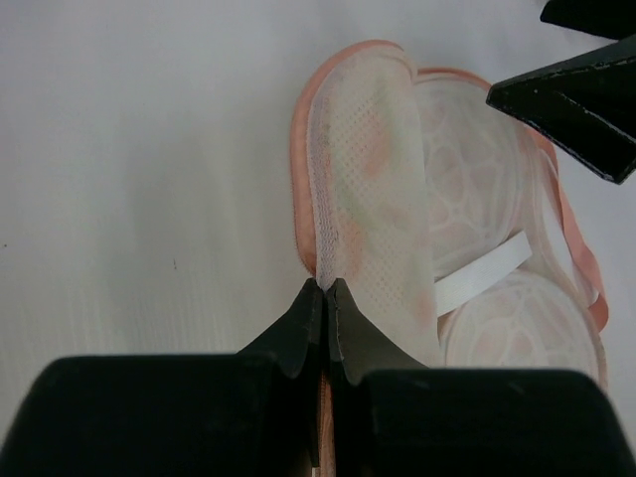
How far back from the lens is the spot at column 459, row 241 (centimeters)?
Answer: 29.5 cm.
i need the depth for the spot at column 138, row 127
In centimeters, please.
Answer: 23.3 cm.
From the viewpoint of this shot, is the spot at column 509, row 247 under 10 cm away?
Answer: No.
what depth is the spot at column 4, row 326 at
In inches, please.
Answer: 7.8 in.
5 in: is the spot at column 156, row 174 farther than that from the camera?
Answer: Yes.
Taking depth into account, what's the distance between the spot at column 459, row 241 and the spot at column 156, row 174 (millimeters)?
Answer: 218 mm.
